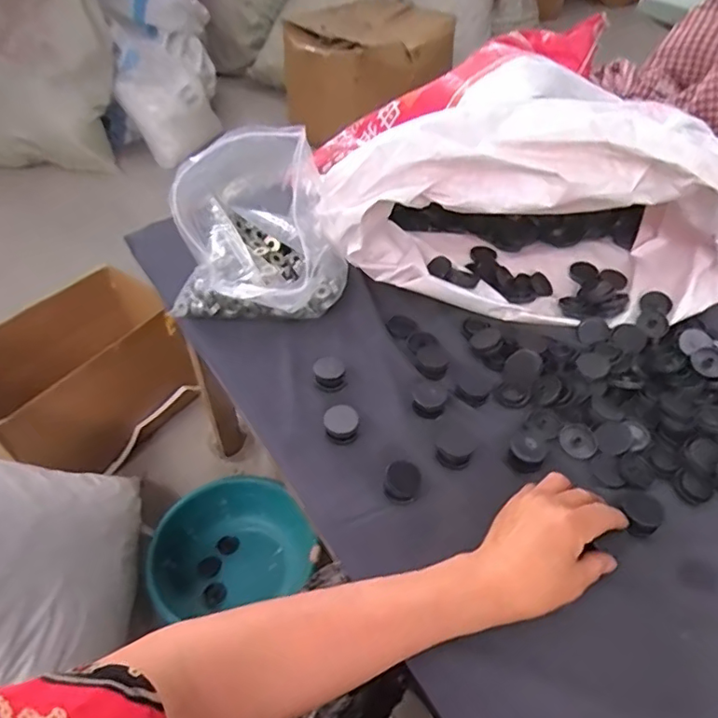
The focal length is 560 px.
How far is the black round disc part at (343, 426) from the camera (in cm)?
52.8
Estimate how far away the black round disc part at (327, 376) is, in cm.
57.5
